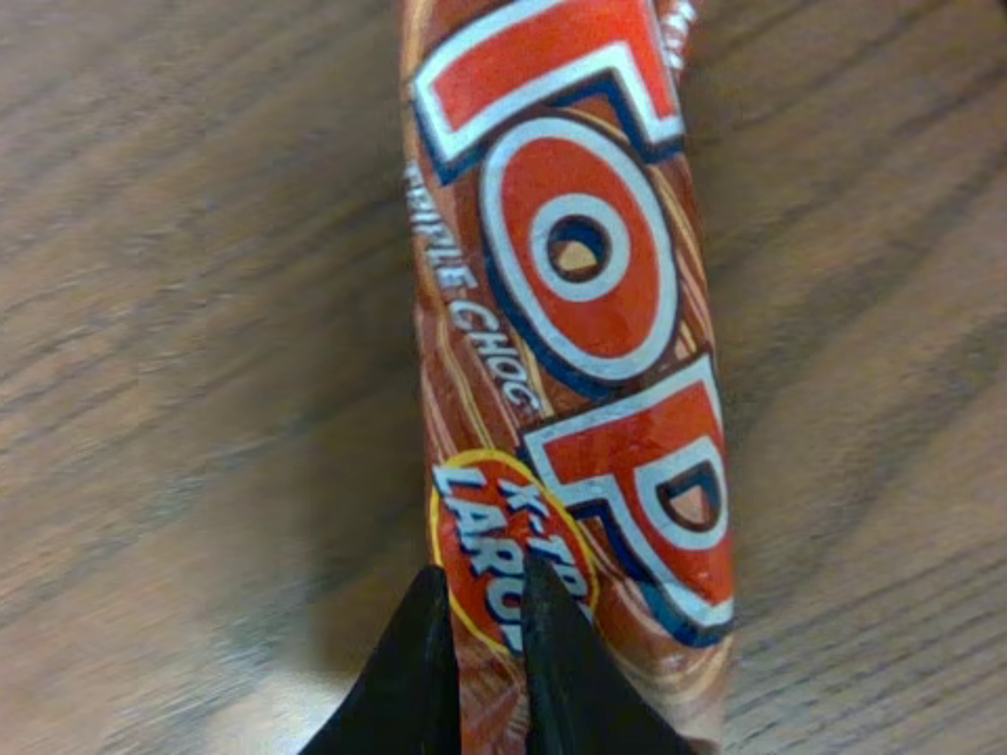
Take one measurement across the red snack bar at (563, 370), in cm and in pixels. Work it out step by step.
Actual size ≈ 3.5 cm
Opposite edges: (423, 379), (712, 361)
Size in the image = √((712 − 423)² + (379 − 361)²) = 290 px
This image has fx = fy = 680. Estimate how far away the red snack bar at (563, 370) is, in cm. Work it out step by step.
Distance from the camera = focal length × actual size ÷ size in the image = 680 × 3.5 ÷ 290 = 8.2 cm
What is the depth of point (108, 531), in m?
0.113
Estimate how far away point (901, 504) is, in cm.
10.4
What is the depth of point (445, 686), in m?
0.075
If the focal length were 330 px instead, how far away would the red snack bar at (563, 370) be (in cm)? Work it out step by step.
Distance from the camera = focal length × actual size ÷ size in the image = 330 × 3.5 ÷ 290 = 4.0 cm
